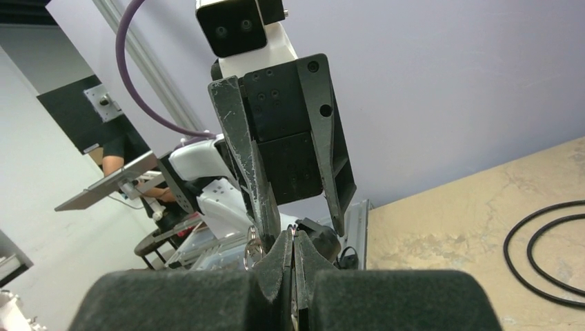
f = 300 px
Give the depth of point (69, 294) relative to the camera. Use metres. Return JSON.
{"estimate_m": 2.103}
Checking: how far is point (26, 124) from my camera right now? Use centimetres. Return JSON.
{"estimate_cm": 225.1}
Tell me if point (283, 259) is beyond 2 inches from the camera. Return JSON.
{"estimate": true}
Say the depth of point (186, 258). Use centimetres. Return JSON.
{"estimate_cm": 118.6}
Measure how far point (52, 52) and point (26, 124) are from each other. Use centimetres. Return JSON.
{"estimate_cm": 73.0}
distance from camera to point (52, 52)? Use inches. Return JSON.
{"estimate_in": 100.1}
